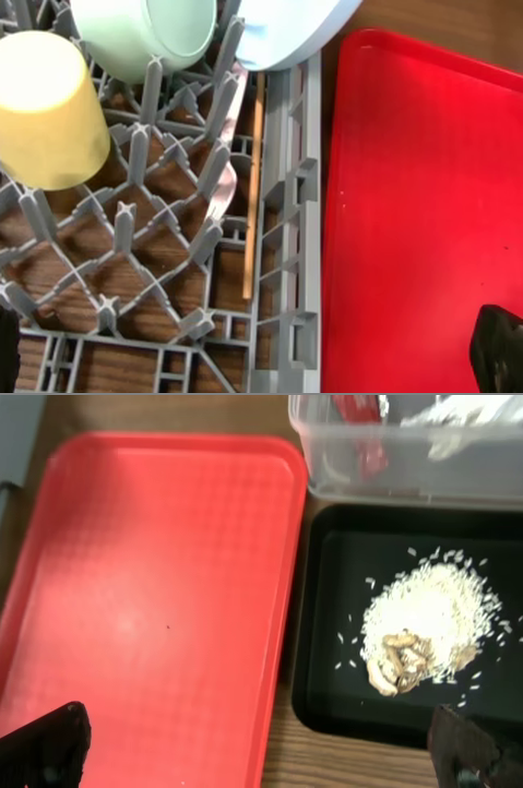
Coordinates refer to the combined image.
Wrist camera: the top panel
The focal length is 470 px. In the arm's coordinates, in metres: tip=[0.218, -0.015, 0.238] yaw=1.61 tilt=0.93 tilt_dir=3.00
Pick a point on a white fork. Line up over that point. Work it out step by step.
White fork: pixel (222, 184)
Going straight down, the gripper lands at: (156, 370)
Gap right in the image ≈ 0.035 m
Gap up in the image ≈ 0.128 m
Image right, in the arm's axes = (cos(yaw), sin(yaw)) = (cos(1.61), sin(1.61)) = (-0.039, 0.999)
Image up, in the arm's axes = (-sin(yaw), cos(yaw)) = (-0.999, -0.039)
Move = gap right · image right + gap up · image up = 0.035 · (-0.039, 0.999) + 0.128 · (-0.999, -0.039) = (-0.129, 0.030) m
Goal = tip + move = (0.218, -0.015) + (-0.129, 0.030) = (0.089, 0.015) m
Length of the move = √((-0.129)² + 0.030²) = 0.132 m
Lined up before the move (within 0.02 m)? 0.132 ≥ 0.02, so no
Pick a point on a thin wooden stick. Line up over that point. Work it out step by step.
Thin wooden stick: pixel (251, 215)
Going straight down, the gripper lands at: (156, 370)
Gap right in the image ≈ 0.060 m
Gap up in the image ≈ 0.110 m
Image right, in the arm's axes = (cos(yaw), sin(yaw)) = (cos(1.61), sin(1.61)) = (-0.039, 0.999)
Image up, in the arm's axes = (-sin(yaw), cos(yaw)) = (-0.999, -0.039)
Move = gap right · image right + gap up · image up = 0.060 · (-0.039, 0.999) + 0.110 · (-0.999, -0.039) = (-0.112, 0.056) m
Goal = tip + move = (0.218, -0.015) + (-0.112, 0.056) = (0.106, 0.041) m
Length of the move = √((-0.112)² + 0.056²) = 0.125 m
Lined up before the move (within 0.02 m)? 0.125 ≥ 0.02, so no
